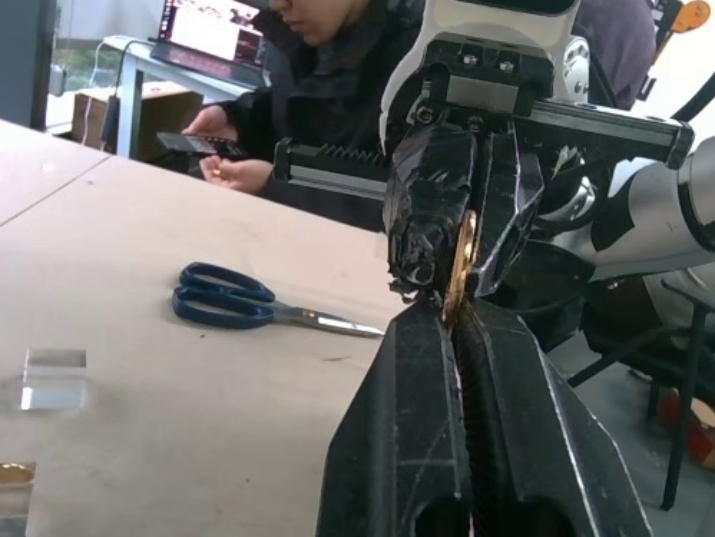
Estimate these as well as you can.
Please report the distance between the lens and the point at (20, 479). Round it. Reply in plain English.
=> That's 0.24 metres.
Need depth of the point at (33, 385) from the camera. Round it. Reply in plain English.
=> Around 0.30 metres.
From this vantage point, how far off is the point at (552, 443)? Round it. Reply in plain English.
=> The point at (552, 443) sits about 0.06 metres away.
